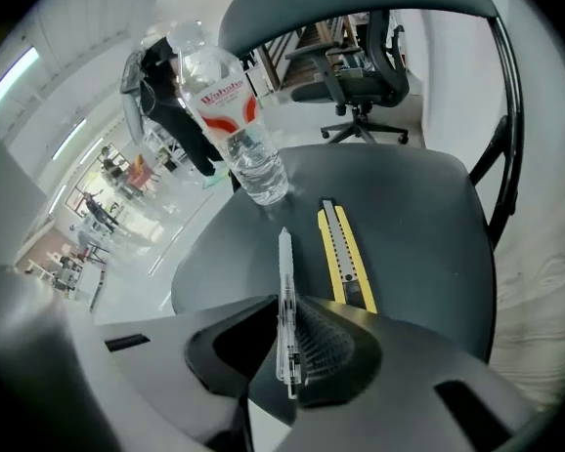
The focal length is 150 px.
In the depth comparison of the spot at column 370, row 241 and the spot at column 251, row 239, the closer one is the spot at column 370, row 241.
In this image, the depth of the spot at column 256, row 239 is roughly 0.181 metres.
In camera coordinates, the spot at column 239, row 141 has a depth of 0.130 metres.
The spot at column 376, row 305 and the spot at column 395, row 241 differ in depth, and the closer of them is the spot at column 376, row 305.
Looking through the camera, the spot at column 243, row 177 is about 0.163 metres away.
